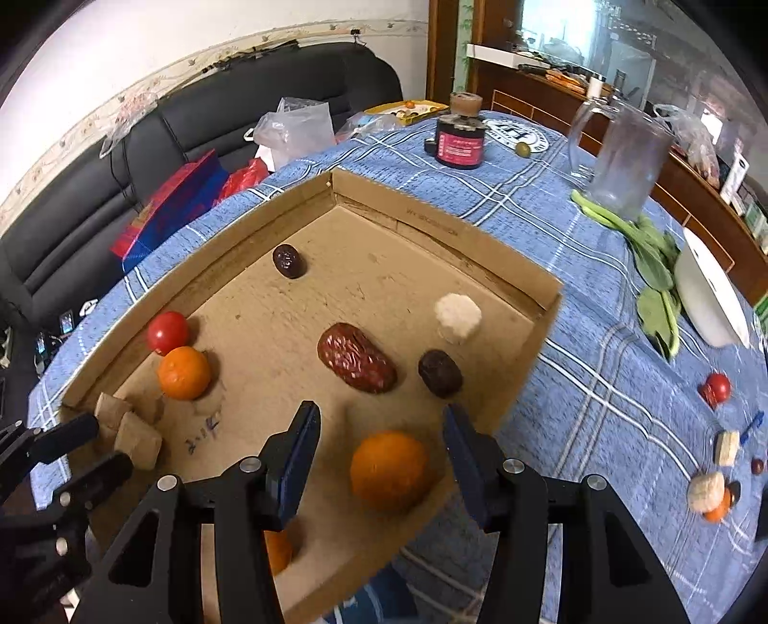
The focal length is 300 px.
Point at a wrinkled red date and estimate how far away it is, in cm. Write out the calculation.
Location: (345, 349)
Endpoints: (325, 330), (386, 391)
Apparent span = sqrt((386 - 325)**2 + (391 - 330)**2) = 86 px
Actual span ~ 4.4 cm
Distance = focal length * actual span / apparent span = 300 * 4.4 / 86 = 15.3 cm
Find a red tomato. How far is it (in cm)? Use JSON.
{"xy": [166, 330], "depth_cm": 15.5}
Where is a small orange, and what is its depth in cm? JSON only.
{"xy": [185, 369], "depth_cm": 14.0}
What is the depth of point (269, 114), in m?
0.50
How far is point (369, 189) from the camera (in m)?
0.21
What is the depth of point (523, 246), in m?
0.22
